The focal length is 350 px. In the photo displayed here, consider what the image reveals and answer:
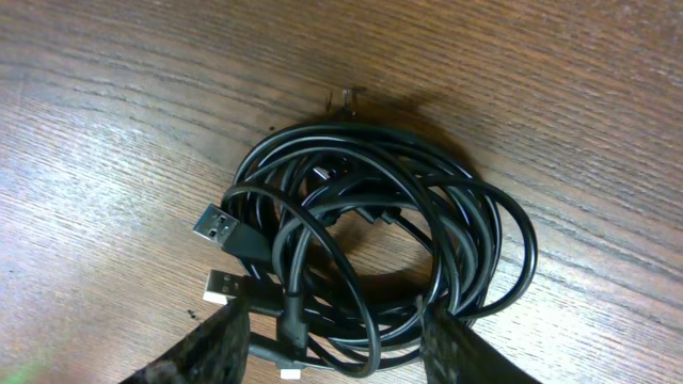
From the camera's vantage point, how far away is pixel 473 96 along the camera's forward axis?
11.9 cm

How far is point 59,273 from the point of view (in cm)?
18.4

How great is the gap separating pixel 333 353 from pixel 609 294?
12.1 centimetres

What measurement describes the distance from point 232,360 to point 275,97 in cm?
8.9

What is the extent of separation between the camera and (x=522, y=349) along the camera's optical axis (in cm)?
15.5

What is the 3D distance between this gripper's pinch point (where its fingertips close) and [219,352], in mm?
33

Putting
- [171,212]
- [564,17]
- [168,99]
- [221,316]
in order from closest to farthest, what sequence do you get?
[221,316], [564,17], [168,99], [171,212]

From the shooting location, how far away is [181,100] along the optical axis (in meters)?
0.136

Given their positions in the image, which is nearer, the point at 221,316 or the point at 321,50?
the point at 221,316

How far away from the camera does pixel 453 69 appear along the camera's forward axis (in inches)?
4.59

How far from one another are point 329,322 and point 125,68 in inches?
5.10

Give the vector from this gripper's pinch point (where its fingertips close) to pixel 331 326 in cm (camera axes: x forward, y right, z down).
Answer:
(4.5, -0.3, 2.0)

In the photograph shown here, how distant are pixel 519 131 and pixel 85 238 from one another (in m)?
0.201

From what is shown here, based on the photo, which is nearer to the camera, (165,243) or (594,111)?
(594,111)

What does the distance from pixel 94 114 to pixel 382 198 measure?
0.126m

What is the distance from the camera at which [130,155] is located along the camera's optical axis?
15.0cm

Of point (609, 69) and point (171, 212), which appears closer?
point (609, 69)

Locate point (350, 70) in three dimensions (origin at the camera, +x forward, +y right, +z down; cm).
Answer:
(12.2, 0.4, -4.2)

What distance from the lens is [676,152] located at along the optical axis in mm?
115

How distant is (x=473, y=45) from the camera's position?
0.113 m

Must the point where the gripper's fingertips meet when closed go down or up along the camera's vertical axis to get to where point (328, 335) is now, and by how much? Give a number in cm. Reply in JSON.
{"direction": "down", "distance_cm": 2.3}

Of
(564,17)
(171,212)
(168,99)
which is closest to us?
(564,17)

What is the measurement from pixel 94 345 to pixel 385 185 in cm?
20.4

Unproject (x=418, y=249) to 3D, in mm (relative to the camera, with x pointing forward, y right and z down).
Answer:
(144, 33, 24)

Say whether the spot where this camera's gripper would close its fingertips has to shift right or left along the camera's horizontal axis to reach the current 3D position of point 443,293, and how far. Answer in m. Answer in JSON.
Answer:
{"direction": "right", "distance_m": 0.039}

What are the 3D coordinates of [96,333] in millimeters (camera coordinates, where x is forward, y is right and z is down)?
(198, -140, 82)

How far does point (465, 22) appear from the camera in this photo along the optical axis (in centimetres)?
11.1
